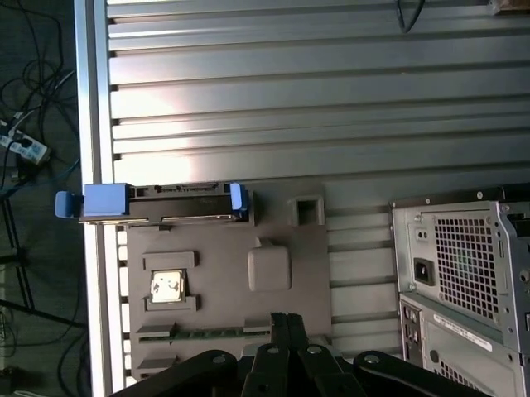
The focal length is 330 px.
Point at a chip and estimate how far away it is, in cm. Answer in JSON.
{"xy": [167, 286], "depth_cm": 34.5}
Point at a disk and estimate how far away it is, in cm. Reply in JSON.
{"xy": [153, 203], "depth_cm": 21.1}
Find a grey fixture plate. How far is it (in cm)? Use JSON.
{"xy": [306, 273], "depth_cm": 36.0}
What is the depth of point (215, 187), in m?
0.214
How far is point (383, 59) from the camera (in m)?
0.378
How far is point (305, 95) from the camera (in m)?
0.374
